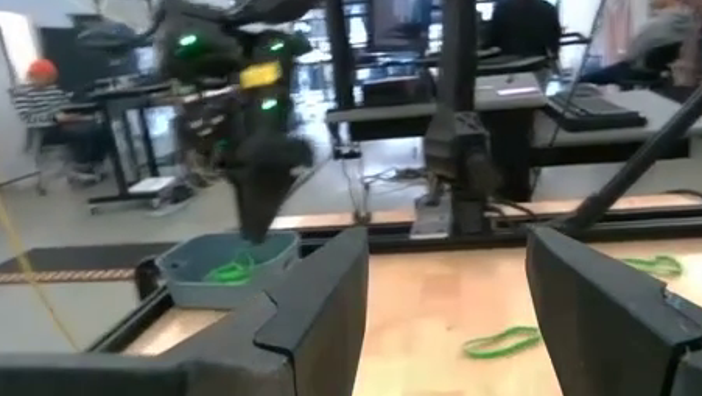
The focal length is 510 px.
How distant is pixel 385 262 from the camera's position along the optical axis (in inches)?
26.41

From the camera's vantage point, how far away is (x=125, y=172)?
4.664m

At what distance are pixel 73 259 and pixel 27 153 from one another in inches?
95.88

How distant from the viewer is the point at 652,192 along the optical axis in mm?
772

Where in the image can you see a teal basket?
(223, 267)

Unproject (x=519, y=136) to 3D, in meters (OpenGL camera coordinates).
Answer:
(0.337, 0.123, -0.976)

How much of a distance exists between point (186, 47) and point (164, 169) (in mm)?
4731

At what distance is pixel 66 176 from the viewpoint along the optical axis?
5.262m

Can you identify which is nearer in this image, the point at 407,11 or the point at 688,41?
the point at 407,11

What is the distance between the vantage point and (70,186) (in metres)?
5.462

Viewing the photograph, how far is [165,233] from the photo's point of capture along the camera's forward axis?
12.313 feet

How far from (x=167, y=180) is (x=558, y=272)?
4.809 meters

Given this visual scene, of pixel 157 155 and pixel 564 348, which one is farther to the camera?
pixel 157 155

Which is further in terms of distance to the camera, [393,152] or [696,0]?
[696,0]

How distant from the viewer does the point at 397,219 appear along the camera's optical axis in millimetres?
787

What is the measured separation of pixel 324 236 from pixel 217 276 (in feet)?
0.592

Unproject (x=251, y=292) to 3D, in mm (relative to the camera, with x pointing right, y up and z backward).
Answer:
(-108, -103, -578)

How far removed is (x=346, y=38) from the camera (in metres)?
1.080
